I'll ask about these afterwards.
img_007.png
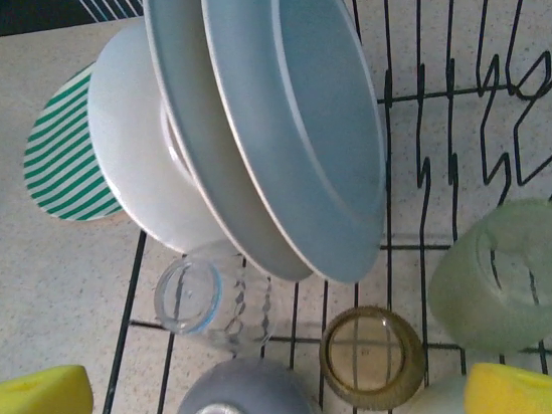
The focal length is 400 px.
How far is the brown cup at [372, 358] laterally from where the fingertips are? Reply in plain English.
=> In the left-right direction, the brown cup at [372, 358] is displaced from the claw by 5.6 centimetres right.
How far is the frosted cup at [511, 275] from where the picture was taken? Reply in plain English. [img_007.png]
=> From the lens, the frosted cup at [511, 275] is about 19.0 centimetres away.
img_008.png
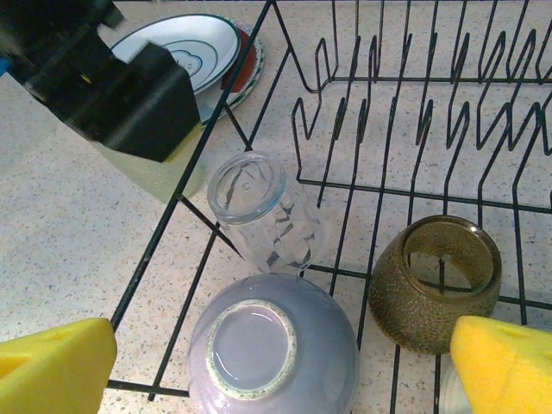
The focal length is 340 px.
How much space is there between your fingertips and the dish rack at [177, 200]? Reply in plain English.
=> The Euclidean distance from the gripper fingertips to the dish rack at [177, 200] is 14.2 centimetres.
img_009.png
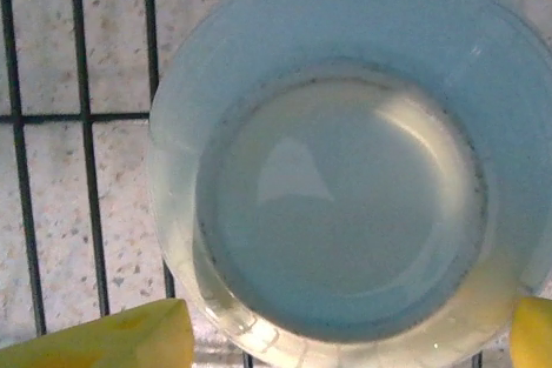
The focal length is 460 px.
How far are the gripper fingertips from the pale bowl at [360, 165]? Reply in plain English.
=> The gap between the jaw tips and the pale bowl at [360, 165] is about 3.6 centimetres.
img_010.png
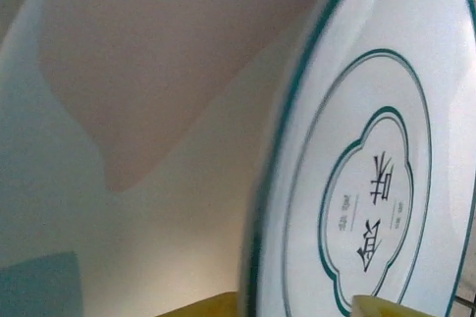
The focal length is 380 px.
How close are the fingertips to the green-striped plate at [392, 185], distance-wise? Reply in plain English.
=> The separation between the fingertips and the green-striped plate at [392, 185] measures 12.1 centimetres.
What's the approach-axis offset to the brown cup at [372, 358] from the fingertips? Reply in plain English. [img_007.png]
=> The approach depth from the fingertips to the brown cup at [372, 358] is about 10.2 centimetres.
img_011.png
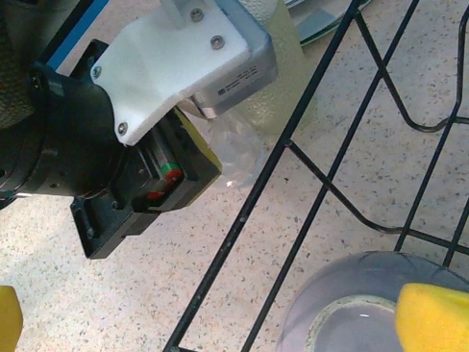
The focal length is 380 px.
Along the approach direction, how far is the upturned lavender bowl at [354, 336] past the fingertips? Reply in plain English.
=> Looking down the gripper's axis, the fingertips are behind the upturned lavender bowl at [354, 336] by 3.8 centimetres.
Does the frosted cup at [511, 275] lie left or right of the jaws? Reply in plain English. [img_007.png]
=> The frosted cup at [511, 275] is positioned to the gripper's right.
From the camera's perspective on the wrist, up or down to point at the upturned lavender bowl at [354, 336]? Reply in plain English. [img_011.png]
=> To point right at the upturned lavender bowl at [354, 336], the image-frame shift for the gripper is down.
